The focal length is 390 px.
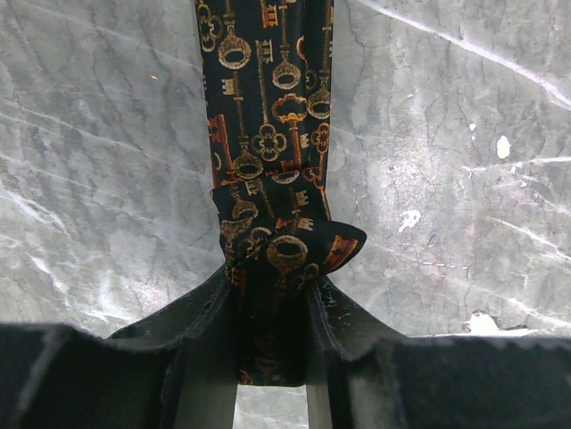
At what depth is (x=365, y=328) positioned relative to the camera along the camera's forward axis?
78mm

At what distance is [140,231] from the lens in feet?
0.48

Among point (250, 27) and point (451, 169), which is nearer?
point (250, 27)

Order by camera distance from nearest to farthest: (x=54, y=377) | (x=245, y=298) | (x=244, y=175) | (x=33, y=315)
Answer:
1. (x=54, y=377)
2. (x=245, y=298)
3. (x=244, y=175)
4. (x=33, y=315)

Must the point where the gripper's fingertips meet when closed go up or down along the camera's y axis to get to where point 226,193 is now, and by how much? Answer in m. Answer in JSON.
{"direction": "up", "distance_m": 0.025}

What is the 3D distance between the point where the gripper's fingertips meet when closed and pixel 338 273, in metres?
0.03

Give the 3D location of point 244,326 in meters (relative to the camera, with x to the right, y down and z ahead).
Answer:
(-0.012, 0.033, 0.115)

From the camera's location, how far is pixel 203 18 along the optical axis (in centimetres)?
11.9

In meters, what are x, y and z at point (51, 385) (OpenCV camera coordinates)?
(-0.020, 0.015, 0.033)

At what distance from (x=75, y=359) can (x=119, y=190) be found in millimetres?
116

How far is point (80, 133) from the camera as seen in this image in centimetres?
13.5

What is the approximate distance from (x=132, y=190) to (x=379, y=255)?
9.9 centimetres

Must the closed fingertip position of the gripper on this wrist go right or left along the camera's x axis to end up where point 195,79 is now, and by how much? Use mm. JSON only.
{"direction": "left", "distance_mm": 26}

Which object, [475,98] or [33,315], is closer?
[475,98]

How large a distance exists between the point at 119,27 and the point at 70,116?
0.114ft

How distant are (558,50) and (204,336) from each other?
150mm

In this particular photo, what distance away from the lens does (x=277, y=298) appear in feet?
0.36

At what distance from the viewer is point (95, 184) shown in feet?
0.46

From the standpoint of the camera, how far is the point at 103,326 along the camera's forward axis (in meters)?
0.16

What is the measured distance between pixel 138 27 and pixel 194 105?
29 mm

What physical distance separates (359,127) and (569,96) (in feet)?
0.26

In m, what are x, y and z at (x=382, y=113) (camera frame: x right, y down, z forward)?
(0.035, -0.036, 0.137)

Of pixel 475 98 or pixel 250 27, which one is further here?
pixel 475 98

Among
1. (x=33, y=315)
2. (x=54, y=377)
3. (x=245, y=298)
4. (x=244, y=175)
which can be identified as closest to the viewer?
(x=54, y=377)

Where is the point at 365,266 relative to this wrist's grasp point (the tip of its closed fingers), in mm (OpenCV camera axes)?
(37, 3, 9)

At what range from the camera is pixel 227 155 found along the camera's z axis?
13.1 centimetres

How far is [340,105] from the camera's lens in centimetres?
13.6
